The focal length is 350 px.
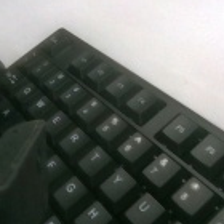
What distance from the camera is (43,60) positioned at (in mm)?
236

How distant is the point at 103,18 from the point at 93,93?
0.10 metres

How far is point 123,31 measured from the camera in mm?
265

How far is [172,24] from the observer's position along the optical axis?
255 mm

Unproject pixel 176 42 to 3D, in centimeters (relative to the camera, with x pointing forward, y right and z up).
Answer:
(24.1, 4.5, 4.8)

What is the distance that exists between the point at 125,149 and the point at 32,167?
92mm

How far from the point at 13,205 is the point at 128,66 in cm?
18.1

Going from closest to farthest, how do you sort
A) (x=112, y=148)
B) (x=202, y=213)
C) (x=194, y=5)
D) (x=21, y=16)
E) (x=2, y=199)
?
1. (x=2, y=199)
2. (x=202, y=213)
3. (x=112, y=148)
4. (x=194, y=5)
5. (x=21, y=16)

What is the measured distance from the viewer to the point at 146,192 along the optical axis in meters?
0.15

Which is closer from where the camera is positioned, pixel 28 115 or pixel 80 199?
pixel 80 199

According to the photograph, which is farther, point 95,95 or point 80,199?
point 95,95

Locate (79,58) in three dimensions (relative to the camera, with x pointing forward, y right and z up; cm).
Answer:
(22.4, -2.1, 3.4)

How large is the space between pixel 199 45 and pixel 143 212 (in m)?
0.13

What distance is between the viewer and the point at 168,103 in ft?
0.61

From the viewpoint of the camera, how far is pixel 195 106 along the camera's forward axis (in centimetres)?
20.2

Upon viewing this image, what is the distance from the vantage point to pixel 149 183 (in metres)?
0.15

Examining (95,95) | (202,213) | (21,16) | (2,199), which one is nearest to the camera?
(2,199)

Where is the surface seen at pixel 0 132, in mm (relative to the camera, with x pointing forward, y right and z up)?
(205, -66, -12)

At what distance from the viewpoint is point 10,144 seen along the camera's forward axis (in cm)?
8.3

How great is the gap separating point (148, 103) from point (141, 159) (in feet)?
0.11

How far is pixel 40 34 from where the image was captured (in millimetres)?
291

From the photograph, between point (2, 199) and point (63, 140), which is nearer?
point (2, 199)

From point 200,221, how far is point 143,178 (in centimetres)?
3.2
